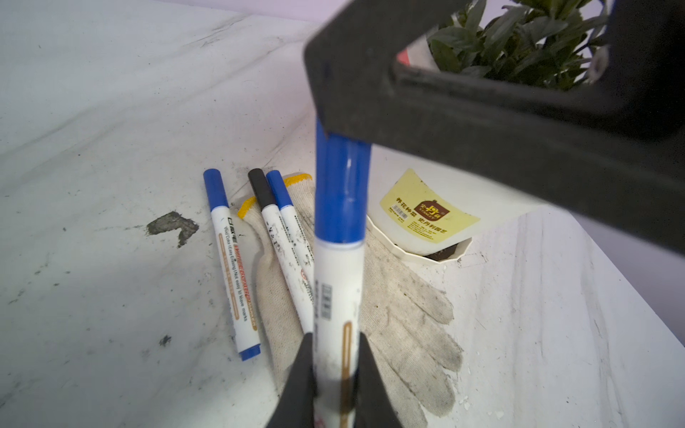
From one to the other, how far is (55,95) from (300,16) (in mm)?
322

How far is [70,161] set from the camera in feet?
0.572

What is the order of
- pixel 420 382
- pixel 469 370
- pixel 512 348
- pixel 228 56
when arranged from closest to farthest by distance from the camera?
pixel 420 382 < pixel 469 370 < pixel 512 348 < pixel 228 56

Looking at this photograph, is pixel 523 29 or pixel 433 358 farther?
pixel 433 358

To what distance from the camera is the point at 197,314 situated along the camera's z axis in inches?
6.37

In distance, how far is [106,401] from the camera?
0.129m

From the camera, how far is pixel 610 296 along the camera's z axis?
14.14 inches

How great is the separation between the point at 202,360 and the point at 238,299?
0.038m

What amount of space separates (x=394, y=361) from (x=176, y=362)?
0.152 metres

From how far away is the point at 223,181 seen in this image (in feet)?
0.694

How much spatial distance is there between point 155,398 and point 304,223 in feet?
0.456

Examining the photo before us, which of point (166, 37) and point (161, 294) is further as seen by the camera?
point (166, 37)

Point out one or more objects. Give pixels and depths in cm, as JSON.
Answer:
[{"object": "marble-look tabletop", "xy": [111, 111], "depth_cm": 20.2}, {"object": "slim white round-barrelled pen", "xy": [338, 293], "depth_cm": 6.1}, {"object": "grubby white knitted glove", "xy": [400, 315], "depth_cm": 20.8}]

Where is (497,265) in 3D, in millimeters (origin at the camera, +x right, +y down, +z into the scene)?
(200, 63, 298)

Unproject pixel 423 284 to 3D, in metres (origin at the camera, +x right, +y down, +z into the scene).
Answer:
(0.084, 0.067, 0.234)

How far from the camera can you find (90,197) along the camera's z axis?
16.9 centimetres

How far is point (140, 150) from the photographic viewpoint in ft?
0.646

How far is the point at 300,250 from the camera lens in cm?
18.8
